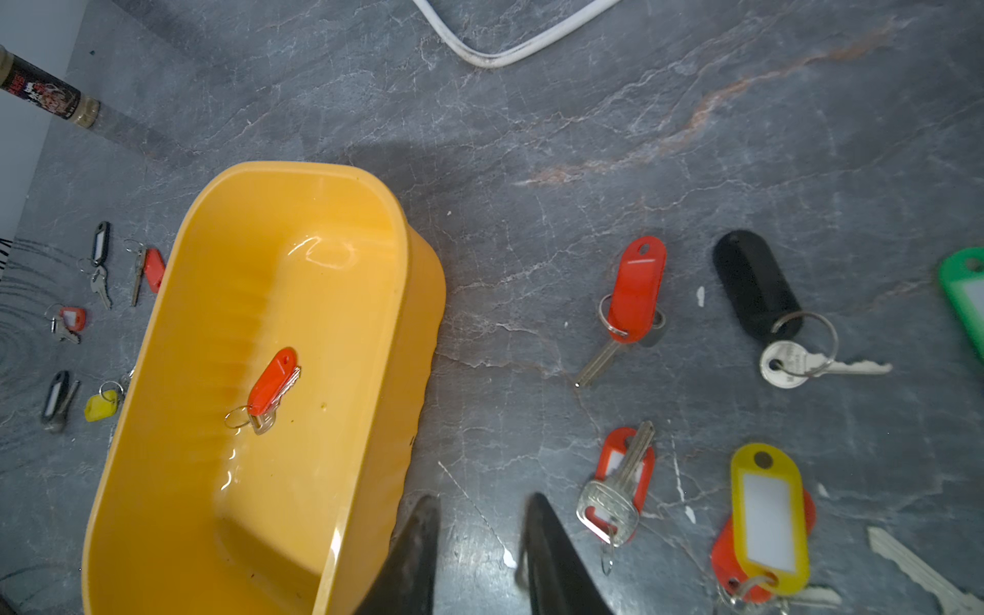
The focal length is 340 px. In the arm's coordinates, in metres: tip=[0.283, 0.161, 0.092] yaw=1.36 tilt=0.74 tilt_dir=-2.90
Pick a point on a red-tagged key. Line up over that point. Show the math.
Red-tagged key: at (643, 257)
Spot straight below the gripper: (546, 446)
Gap right in the picture ≈ 0.051 m
Gap up in the picture ≈ 0.083 m
Picture right, in the arm's axes = (cos(yaw), sin(yaw)) = (cos(1.36), sin(1.36)) = (0.209, 0.978)
Picture up, in the arm's axes = (-sin(yaw), cos(yaw)) = (-0.978, 0.209)
Move = gap right × picture right + gap up × picture up = 0.051 × (0.209, 0.978) + 0.083 × (-0.978, 0.209) = (-0.071, 0.067) m
New position = tip + move = (0.283, 0.161) + (-0.071, 0.067) = (0.212, 0.228) m
Length of the move = √((-0.071)² + 0.067²) = 0.098 m
Lined up to begin with (within 0.02 m)? 0.098 ≥ 0.02, so no
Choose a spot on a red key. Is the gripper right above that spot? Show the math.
Red key: at (155, 261)
Spot straight below the gripper: (546, 446)
Gap right in the picture ≈ -0.361 m
Gap up in the picture ≈ 0.126 m
Picture right, in the arm's axes = (cos(yaw), sin(yaw)) = (cos(1.36), sin(1.36)) = (0.209, 0.978)
Picture up, in the arm's axes = (-sin(yaw), cos(yaw)) = (-0.978, 0.209)
Move = gap right × picture right + gap up × picture up = -0.361 × (0.209, 0.978) + 0.126 × (-0.978, 0.209) = (-0.199, -0.327) m
New position = tip + move = (0.283, 0.161) + (-0.199, -0.327) = (0.084, -0.166) m
Length of the move = √((-0.199)² + (-0.327)²) = 0.383 m
Lined up (within 0.02 m)? 0.383 ≥ 0.02, so no
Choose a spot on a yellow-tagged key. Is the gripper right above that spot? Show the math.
Yellow-tagged key: at (766, 483)
Spot straight below the gripper: (546, 446)
Gap right in the picture ≈ 0.089 m
Gap up in the picture ≈ -0.006 m
Picture right, in the arm's axes = (cos(yaw), sin(yaw)) = (cos(1.36), sin(1.36)) = (0.209, 0.978)
Picture up, in the arm's axes = (-sin(yaw), cos(yaw)) = (-0.978, 0.209)
Move = gap right × picture right + gap up × picture up = 0.089 × (0.209, 0.978) + (-0.006) × (-0.978, 0.209) = (0.024, 0.086) m
New position = tip + move = (0.283, 0.161) + (0.024, 0.086) = (0.307, 0.247) m
Length of the move = √(0.024² + 0.086²) = 0.089 m
Lined up (within 0.02 m)? 0.089 ≥ 0.02, so no
